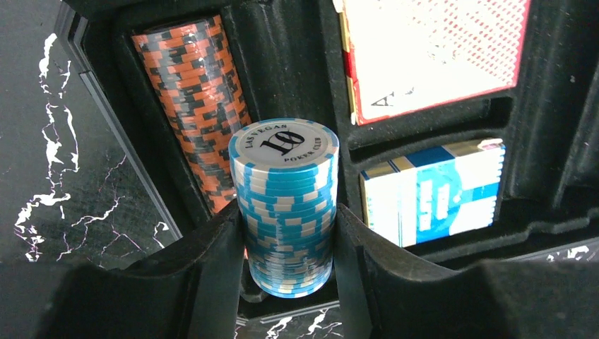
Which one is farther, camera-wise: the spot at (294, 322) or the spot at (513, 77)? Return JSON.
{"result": "spot at (294, 322)"}
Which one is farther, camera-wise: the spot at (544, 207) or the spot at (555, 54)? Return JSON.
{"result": "spot at (544, 207)"}
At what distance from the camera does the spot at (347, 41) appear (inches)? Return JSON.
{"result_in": 5.7}
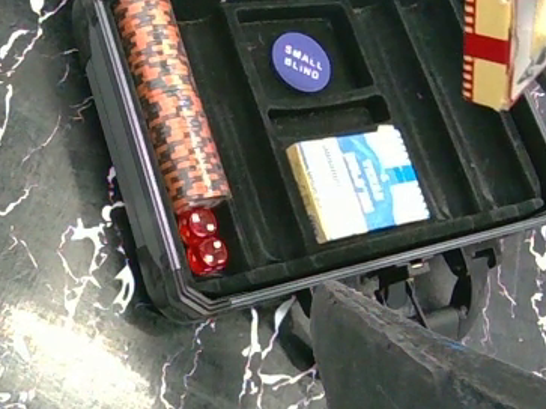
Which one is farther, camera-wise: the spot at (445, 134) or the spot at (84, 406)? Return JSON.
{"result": "spot at (445, 134)"}
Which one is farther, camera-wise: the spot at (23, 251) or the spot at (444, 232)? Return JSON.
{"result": "spot at (444, 232)"}
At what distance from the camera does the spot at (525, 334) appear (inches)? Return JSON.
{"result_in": 20.5}
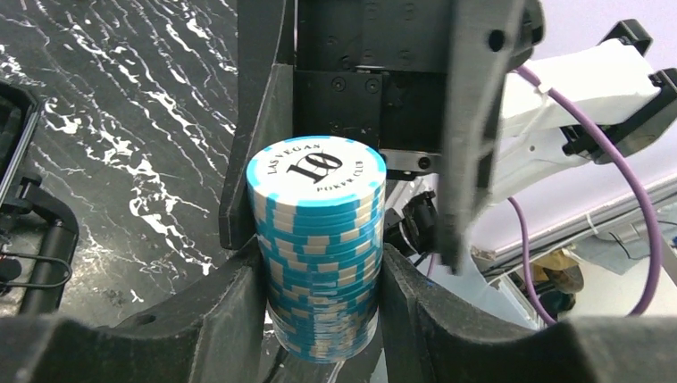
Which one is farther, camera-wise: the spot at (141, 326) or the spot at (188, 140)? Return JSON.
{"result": "spot at (188, 140)"}
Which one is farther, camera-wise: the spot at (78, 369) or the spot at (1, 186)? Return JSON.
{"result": "spot at (1, 186)"}
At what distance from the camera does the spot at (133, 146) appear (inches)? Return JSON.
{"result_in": 17.4}
